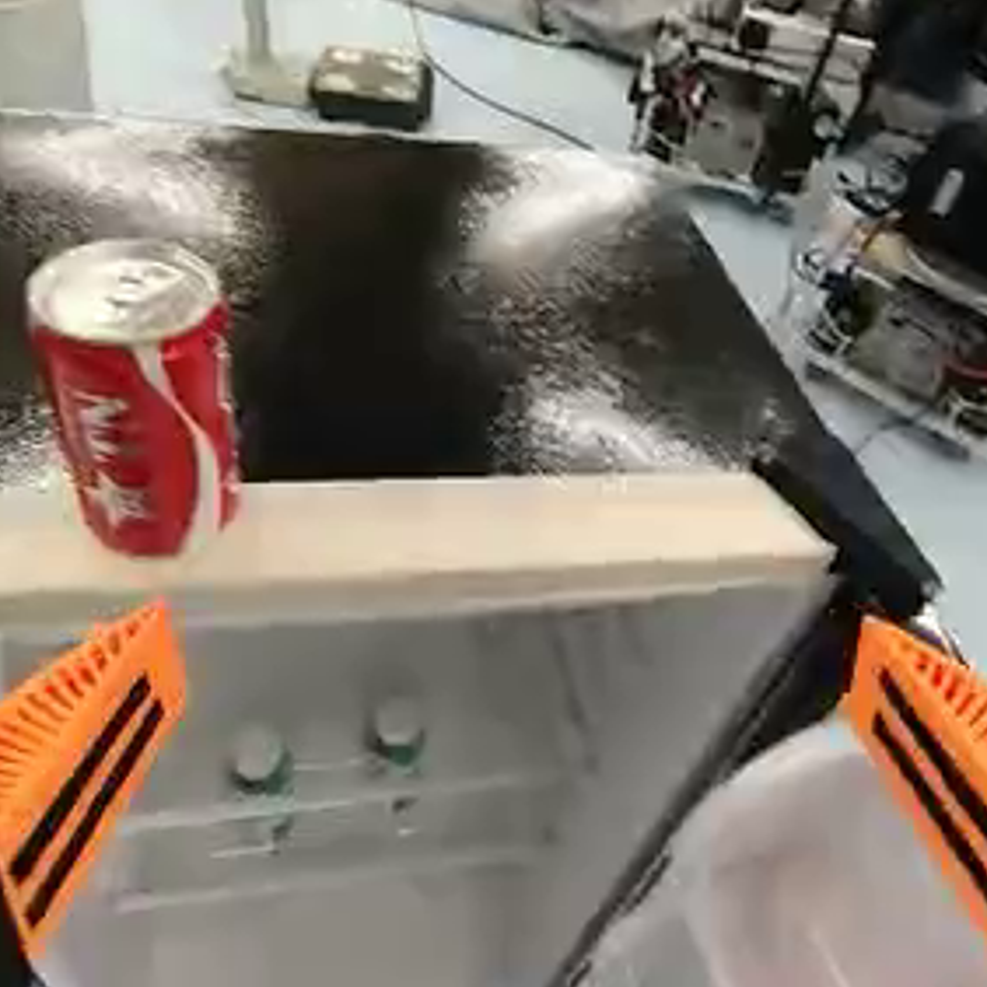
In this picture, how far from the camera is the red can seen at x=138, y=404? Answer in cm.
It's about 27.0 cm away.

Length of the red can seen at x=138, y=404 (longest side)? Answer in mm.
Somewhere around 114 mm.

